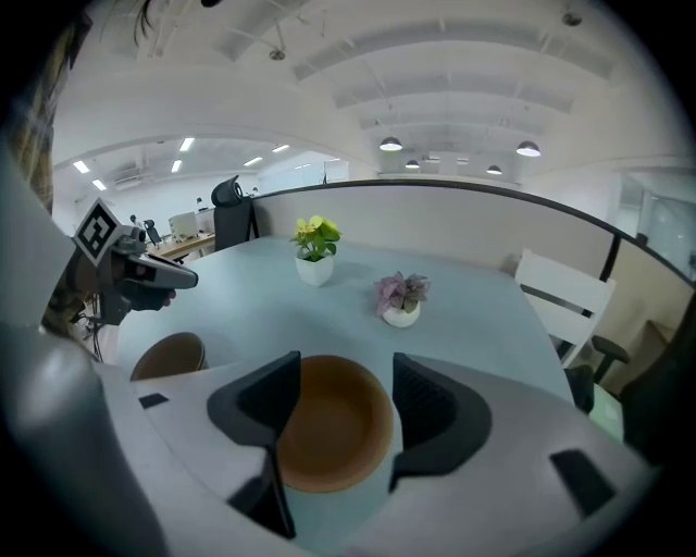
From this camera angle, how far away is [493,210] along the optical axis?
0.40 meters

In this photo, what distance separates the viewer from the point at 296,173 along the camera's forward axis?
476.8 centimetres

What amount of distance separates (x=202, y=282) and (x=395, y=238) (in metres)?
0.68

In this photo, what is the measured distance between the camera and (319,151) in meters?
3.60

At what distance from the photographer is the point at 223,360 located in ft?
0.62

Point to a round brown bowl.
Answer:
(332, 430)

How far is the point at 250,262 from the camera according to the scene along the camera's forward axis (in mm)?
534

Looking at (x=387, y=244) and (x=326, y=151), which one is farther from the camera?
(x=326, y=151)

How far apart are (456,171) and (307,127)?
4575 millimetres

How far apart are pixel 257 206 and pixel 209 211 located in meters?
1.04

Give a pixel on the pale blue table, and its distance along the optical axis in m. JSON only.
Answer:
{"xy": [239, 285], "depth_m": 0.386}

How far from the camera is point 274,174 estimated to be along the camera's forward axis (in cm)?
494.1

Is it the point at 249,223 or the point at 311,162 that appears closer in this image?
the point at 249,223

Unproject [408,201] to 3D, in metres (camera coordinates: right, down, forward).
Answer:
(0.205, -0.251, 0.522)

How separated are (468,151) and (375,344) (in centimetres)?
624.5

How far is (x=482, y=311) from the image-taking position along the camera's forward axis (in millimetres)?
273

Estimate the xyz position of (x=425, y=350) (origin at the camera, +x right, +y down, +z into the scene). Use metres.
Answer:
(0.110, 0.110, 0.210)

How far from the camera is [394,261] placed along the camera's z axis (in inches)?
19.79

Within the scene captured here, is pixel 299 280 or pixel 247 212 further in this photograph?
pixel 247 212
